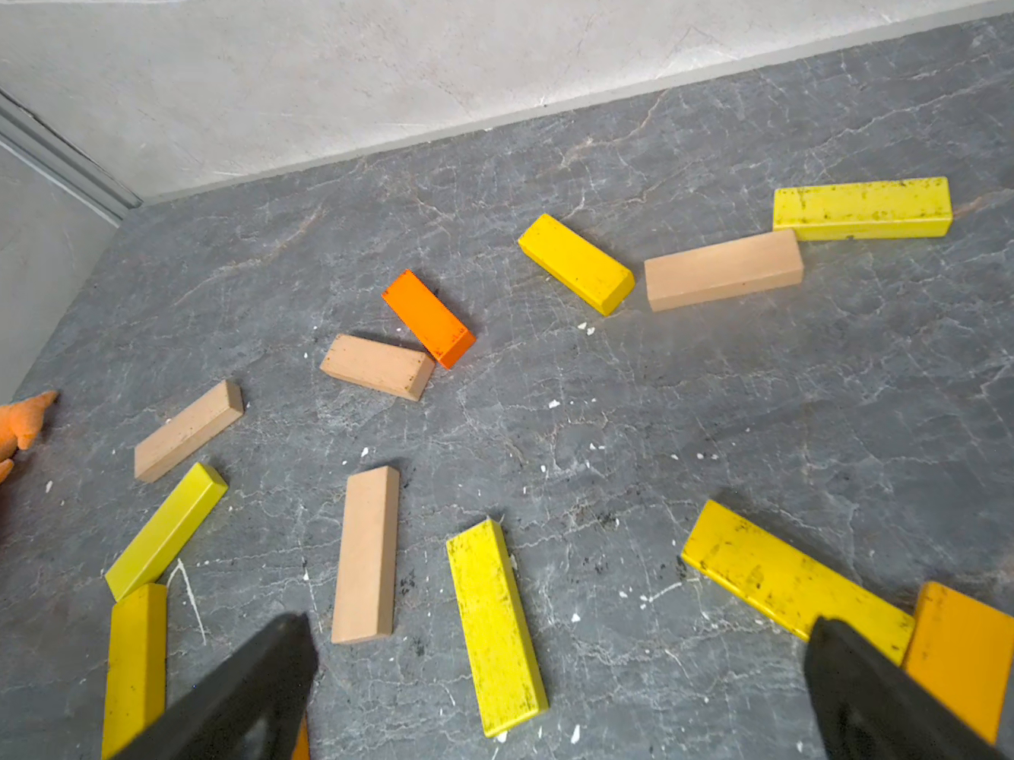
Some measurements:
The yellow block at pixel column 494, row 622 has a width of 1.3 in.
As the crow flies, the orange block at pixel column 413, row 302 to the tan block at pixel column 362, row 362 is 2.1 in.
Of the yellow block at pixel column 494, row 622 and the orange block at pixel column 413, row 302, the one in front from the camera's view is the yellow block.
